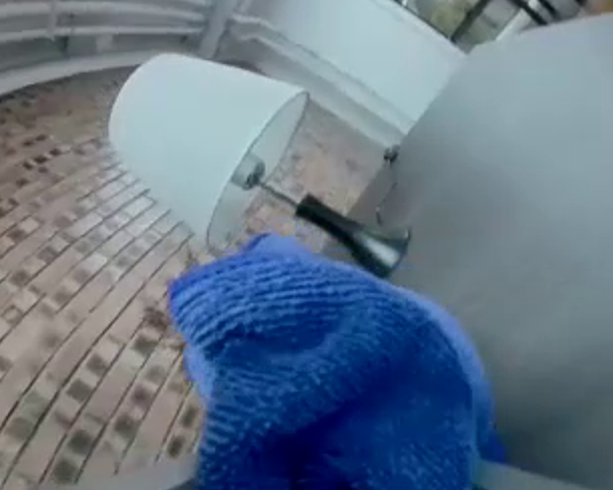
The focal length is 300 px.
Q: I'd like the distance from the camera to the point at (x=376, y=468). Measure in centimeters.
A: 5.6 centimeters
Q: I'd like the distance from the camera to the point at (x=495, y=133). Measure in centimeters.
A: 29.7 centimeters
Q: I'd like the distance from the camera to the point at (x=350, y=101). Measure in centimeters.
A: 313.5 centimeters
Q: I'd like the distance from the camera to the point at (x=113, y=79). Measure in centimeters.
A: 157.9 centimeters
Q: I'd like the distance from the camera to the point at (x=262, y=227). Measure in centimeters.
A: 120.9 centimeters
